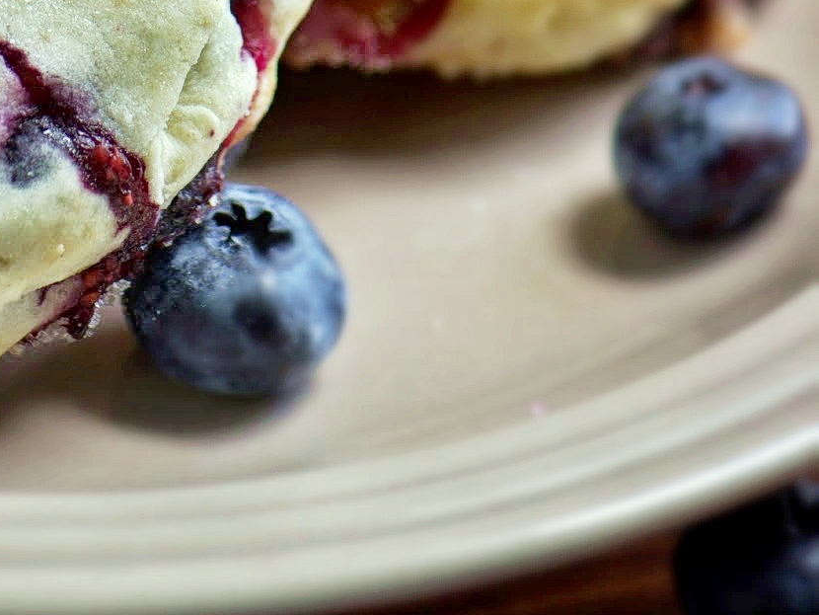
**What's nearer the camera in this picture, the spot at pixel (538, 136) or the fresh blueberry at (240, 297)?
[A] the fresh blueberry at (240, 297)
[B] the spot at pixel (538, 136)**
[A] the fresh blueberry at (240, 297)

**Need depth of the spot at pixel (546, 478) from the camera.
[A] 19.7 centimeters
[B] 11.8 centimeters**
[A] 19.7 centimeters

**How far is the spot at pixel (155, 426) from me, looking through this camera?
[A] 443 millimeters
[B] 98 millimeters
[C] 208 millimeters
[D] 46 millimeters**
[C] 208 millimeters

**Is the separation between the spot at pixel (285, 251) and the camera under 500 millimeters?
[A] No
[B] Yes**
[B] Yes

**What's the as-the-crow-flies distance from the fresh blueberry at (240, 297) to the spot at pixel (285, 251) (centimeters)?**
0.5 centimeters

